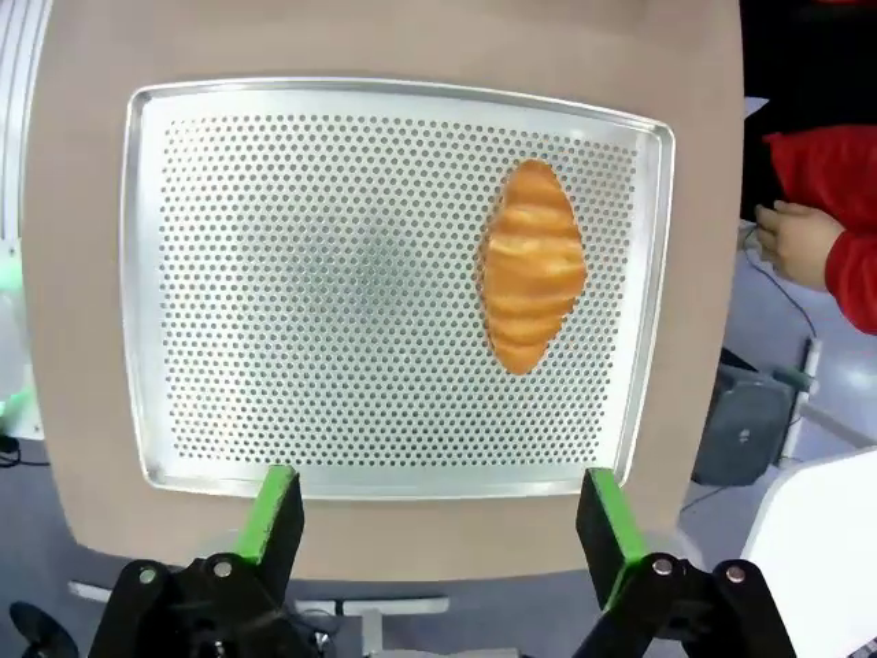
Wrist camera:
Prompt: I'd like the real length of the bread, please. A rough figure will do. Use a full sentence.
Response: Lengthwise, the bread comes in at around 0.13 m.

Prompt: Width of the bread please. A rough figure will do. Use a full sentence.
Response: The bread has a width of 0.07 m.

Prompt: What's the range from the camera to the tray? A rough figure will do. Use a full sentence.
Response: The estimated depth of the tray from the camera is 0.33 m.

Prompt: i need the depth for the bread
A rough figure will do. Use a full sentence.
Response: The z-distance from the camera to the bread is 0.31 m.

